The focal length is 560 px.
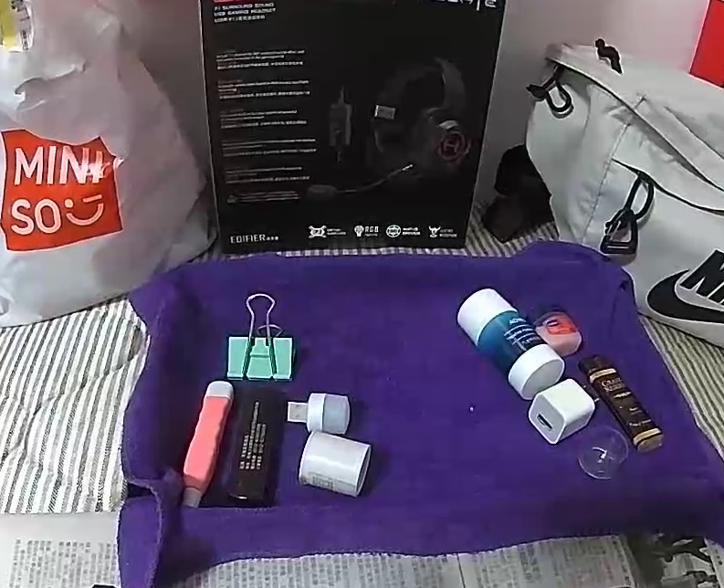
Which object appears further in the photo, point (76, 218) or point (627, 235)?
point (627, 235)

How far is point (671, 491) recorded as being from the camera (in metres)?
0.256

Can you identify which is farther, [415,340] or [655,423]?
[415,340]

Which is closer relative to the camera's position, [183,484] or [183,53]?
[183,484]

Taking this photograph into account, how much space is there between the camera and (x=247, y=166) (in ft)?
1.379

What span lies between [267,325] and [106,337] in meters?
0.124

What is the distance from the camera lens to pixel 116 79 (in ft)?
0.980

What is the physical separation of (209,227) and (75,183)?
0.495ft

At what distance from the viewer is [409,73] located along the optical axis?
1.276ft

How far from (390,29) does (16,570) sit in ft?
1.349

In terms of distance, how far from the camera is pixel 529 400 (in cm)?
34.6

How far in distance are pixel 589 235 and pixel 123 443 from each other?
1.185ft

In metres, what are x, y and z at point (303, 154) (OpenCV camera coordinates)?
(-0.044, -0.108, 0.421)

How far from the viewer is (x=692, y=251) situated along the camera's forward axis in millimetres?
371

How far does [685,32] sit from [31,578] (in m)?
0.698

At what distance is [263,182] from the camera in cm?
43.1

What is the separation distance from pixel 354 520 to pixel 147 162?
26.4 centimetres

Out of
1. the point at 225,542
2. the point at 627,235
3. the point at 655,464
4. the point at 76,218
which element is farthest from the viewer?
the point at 627,235

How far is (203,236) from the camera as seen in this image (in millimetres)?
457

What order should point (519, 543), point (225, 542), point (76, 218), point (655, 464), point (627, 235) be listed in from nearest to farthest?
point (225, 542)
point (519, 543)
point (655, 464)
point (76, 218)
point (627, 235)

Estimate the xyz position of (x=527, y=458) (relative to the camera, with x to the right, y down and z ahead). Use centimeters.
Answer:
(9.8, 9.4, 30.9)

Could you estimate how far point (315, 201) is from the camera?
0.447m

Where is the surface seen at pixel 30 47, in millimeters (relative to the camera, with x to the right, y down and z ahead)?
(-172, -145, 244)
